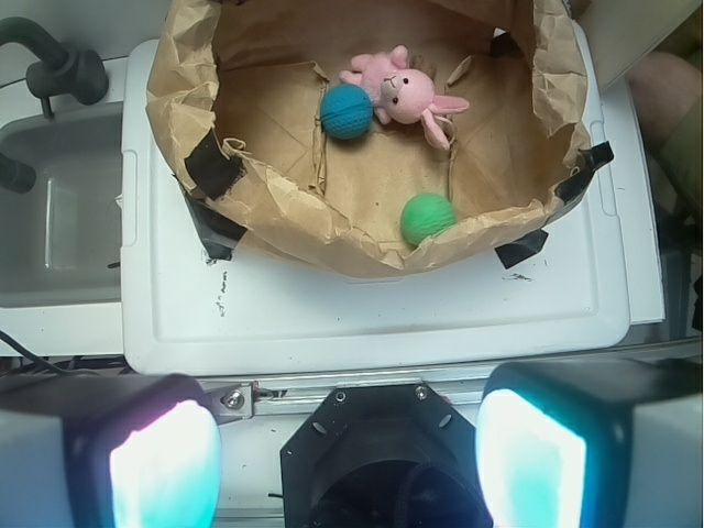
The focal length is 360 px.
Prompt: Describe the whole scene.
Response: An open brown paper bag, held with black tape, sits on a white plastic surface and contains a pink plush rabbit, a blue ball and a green ball. A grey sink with a dark faucet is at the left, and part of a person is visible at the right edge. Parts of the gripper, with two brightly glowing pieces, fill the bottom of the view.

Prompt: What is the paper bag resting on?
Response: A white plastic lid or board

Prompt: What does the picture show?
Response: A gripper's view of an open brown paper bag holding a pink toy rabbit and two textured balls, next to a grey sink.

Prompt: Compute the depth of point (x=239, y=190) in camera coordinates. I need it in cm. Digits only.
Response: 17.8

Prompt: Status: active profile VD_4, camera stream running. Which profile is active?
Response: VD_4

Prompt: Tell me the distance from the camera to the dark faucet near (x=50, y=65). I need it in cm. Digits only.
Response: 28.5

